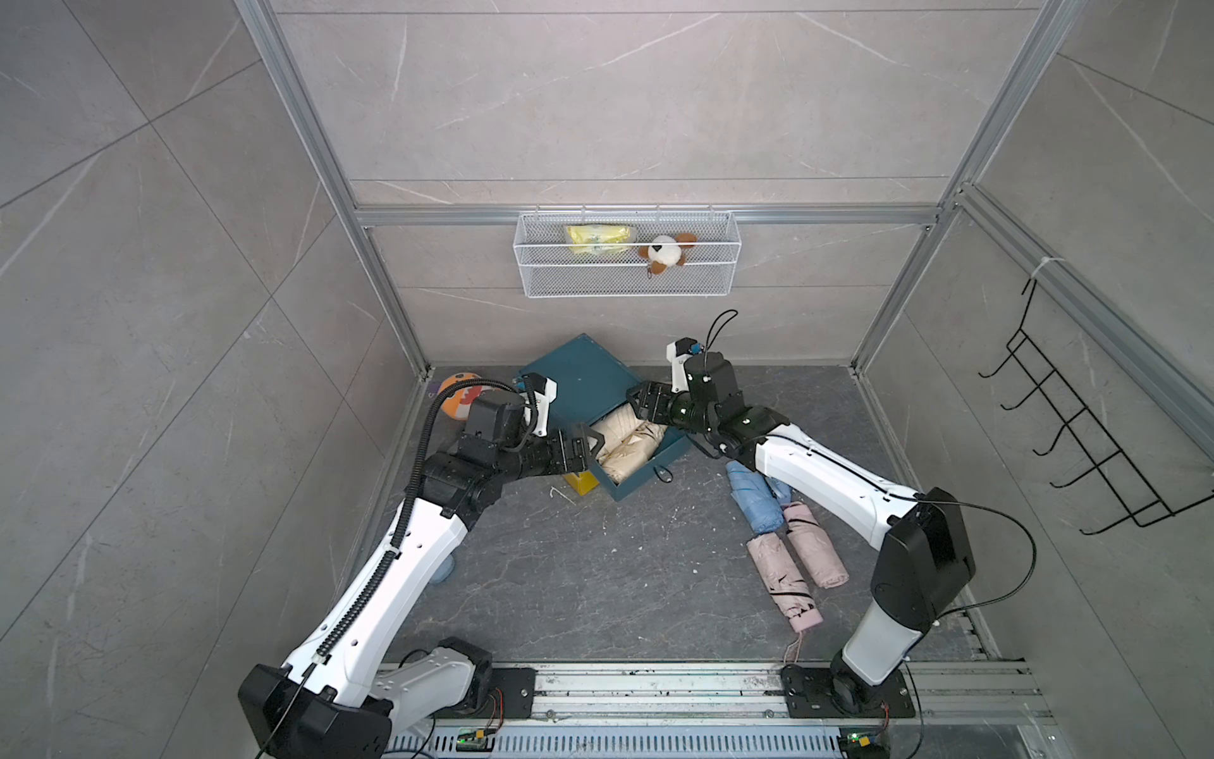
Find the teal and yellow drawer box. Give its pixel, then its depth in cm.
(590, 381), 89.4 cm
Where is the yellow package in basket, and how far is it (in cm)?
(582, 238), 85.4 cm
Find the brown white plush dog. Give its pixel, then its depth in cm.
(665, 251), 87.0 cm
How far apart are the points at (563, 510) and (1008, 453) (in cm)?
83.9
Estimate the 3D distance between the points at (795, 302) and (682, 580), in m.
0.701
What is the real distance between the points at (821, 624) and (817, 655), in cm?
5.1
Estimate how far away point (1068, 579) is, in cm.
70.4
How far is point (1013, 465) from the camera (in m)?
0.818
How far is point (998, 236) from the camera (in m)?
0.794
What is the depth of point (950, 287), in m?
0.960
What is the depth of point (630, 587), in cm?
86.8
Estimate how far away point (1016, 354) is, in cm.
79.2
